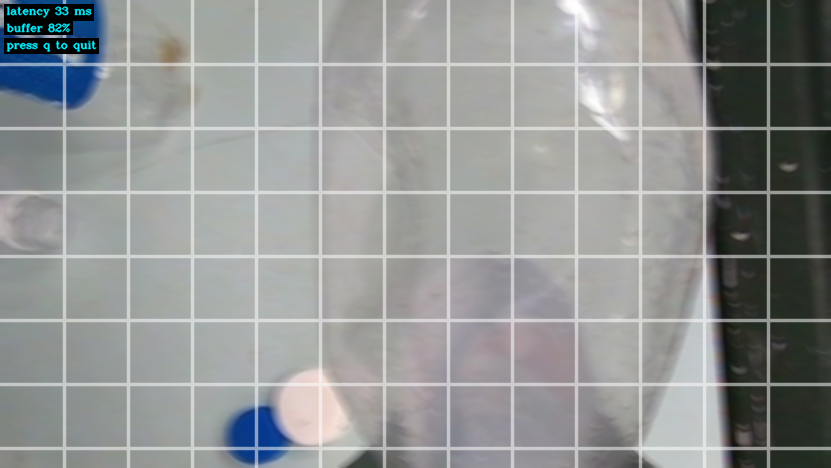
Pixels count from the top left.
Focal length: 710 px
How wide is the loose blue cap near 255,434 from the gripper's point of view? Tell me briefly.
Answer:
30 millimetres wide.
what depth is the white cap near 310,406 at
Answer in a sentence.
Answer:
That's 367 millimetres.
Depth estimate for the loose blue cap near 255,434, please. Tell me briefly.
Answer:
373 millimetres or so.
